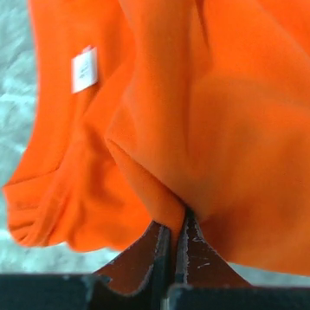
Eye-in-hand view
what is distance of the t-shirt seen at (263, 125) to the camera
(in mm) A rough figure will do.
161 millimeters or so.

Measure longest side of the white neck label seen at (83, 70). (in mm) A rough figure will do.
27 millimeters or so.

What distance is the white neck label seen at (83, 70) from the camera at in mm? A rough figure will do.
Approximately 227 millimeters.

